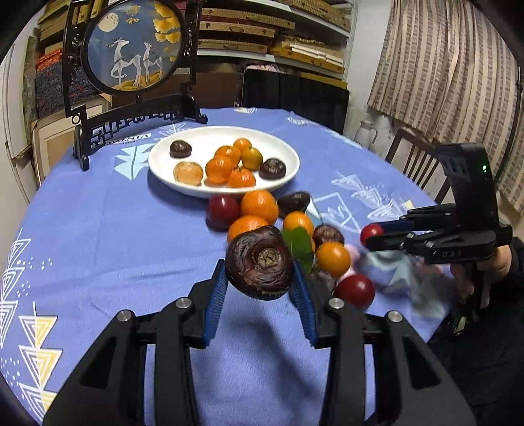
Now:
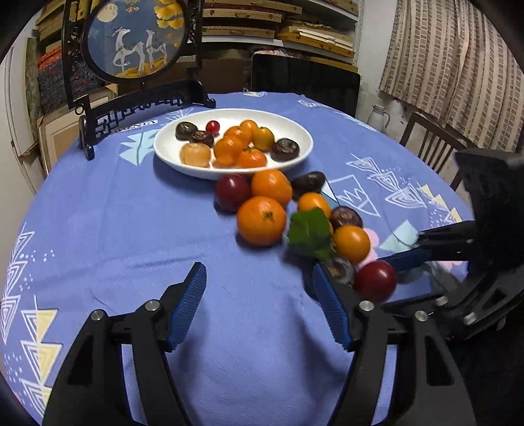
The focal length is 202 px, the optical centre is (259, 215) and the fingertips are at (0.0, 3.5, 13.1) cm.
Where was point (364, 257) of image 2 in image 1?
[345, 271]
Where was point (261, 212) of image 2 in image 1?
[250, 229]
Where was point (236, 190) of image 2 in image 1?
[227, 209]
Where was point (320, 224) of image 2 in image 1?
[303, 242]
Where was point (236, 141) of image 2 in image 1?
[227, 161]
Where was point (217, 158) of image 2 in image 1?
[209, 177]
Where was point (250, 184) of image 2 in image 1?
[239, 204]
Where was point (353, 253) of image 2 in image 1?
[334, 267]
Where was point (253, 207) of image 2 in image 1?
[243, 225]
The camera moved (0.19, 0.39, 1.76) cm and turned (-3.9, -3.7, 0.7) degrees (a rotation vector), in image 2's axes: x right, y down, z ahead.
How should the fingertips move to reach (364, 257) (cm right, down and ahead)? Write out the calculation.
In image 1: (345, 271)
Lens distortion: too large to triangulate
Depth ≈ 15.9 cm
Right of the camera ≈ 9.4 cm
Down from the camera ≈ 3.7 cm
From the fingertips = (right, down, depth) − fingertips = (9.4, 3.7, 15.9) − (0.0, 3.5, 13.1) = (9.4, 0.2, 2.8) cm
Between the fingers? no
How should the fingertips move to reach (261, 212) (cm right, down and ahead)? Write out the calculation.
In image 1: (250, 229)
Lens distortion: small
With the camera's turn undone = (250, 229) rotated by (3.9, 3.7, -0.7) degrees = (263, 215)
Parallax in y = 215 − 212 = 3 px, too small to triangulate
Depth ≈ 17.0 cm
Right of the camera = (x − centre x) × depth ÷ focal length = (261 − 259) × 17.0 ÷ 202 = 0.2 cm
Down from the camera = (y − centre y) × depth ÷ focal length = (212 − 215) × 17.0 ÷ 202 = -0.3 cm
From the fingertips = (right, down, depth) − fingertips = (0.2, -0.3, 17.0) − (0.0, 3.5, 13.1) = (0.2, -3.8, 3.9) cm
Between the fingers? no
